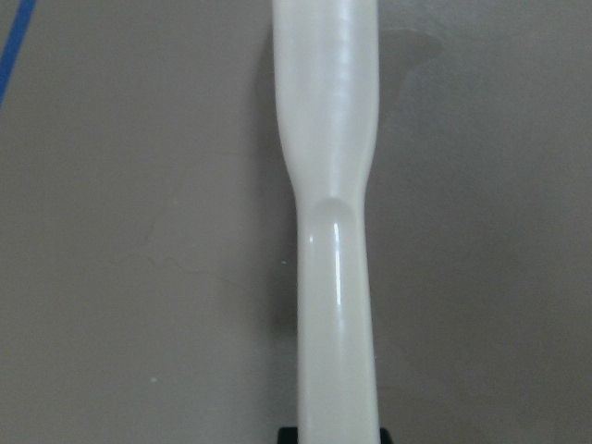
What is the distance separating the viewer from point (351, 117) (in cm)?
17.5

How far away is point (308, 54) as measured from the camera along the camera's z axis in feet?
0.597

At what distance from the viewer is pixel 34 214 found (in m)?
0.254

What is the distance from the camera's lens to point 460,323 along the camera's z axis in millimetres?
231

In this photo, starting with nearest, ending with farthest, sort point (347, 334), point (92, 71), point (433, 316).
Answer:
point (347, 334) → point (433, 316) → point (92, 71)

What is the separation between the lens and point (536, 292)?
0.751 ft

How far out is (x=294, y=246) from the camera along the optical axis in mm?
240

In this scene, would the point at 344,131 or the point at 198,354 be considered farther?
the point at 198,354

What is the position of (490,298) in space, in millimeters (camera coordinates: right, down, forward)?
(104, 42, 231)

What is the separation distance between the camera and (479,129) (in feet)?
0.774

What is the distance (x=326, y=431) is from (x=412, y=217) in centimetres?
13.1

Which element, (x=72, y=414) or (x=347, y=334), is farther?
(x=72, y=414)

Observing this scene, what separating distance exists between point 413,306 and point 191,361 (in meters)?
0.127

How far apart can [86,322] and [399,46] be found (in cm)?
23.9

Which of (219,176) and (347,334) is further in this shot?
(219,176)

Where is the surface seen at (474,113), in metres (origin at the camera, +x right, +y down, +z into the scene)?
(0.098, -0.059, 0.237)

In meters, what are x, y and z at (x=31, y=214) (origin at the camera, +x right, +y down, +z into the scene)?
(-0.158, -0.004, 0.254)

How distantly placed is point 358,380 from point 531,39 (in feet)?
0.695

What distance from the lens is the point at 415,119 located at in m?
0.238

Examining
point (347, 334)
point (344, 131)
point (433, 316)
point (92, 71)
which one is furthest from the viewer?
point (92, 71)

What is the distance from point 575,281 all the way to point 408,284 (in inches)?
3.47

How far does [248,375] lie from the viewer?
237 millimetres

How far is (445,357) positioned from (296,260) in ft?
0.314
